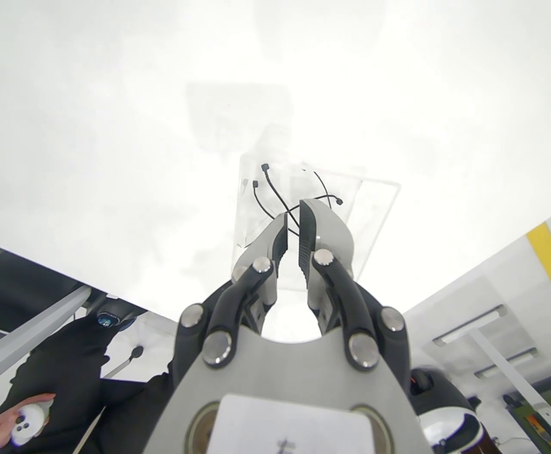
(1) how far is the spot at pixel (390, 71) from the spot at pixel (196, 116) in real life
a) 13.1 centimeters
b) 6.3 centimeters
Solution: a
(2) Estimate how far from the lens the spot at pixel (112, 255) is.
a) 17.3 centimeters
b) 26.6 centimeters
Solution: a
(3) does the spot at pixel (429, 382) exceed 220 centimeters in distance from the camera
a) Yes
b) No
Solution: b
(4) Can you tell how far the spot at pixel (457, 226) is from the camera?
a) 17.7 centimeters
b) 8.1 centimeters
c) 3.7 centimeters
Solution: a
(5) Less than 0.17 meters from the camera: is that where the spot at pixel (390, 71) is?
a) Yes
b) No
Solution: a
